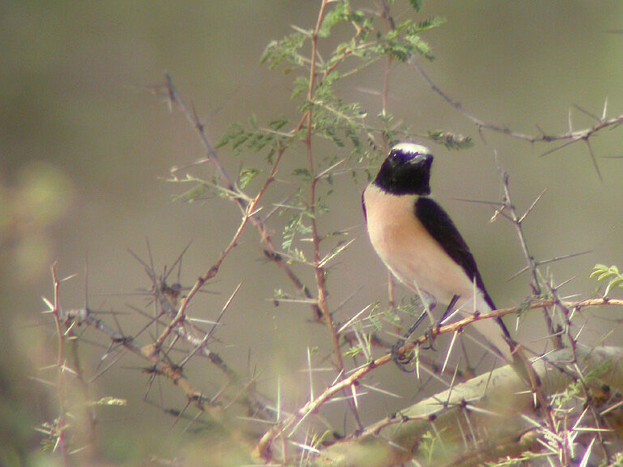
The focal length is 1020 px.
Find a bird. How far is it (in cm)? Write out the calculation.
Pixel: (428, 245)
Endpoints: (380, 167), (530, 379)
Size in pixels = sqrt((530 - 380)^2 + (379 - 167)^2) = 260 px
Actual size: about 14.3 cm
Depth = focal length * actual size / size in pixels = 1020 * 14.3 / 260 = 56.1 cm
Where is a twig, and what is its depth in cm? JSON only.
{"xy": [546, 137], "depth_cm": 44.4}
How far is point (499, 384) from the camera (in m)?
0.448
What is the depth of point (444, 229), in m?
0.554
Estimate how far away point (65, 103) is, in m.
0.740
